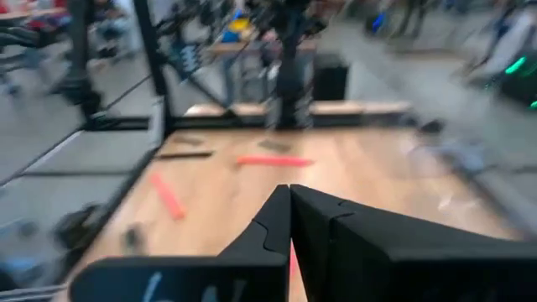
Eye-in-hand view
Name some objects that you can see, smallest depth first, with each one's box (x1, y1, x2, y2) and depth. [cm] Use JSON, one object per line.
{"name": "small black object", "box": [54, 205, 101, 250], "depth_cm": 42.9}
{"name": "small black object", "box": [123, 226, 143, 255], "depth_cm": 46.2}
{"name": "red marker", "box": [150, 174, 185, 220], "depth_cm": 51.8}
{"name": "red marker", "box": [237, 156, 313, 167], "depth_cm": 66.3}
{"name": "small black object", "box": [258, 140, 291, 153], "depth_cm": 71.1}
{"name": "small black object", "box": [419, 120, 445, 134], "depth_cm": 74.3}
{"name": "small black object", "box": [174, 136, 203, 146], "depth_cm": 75.4}

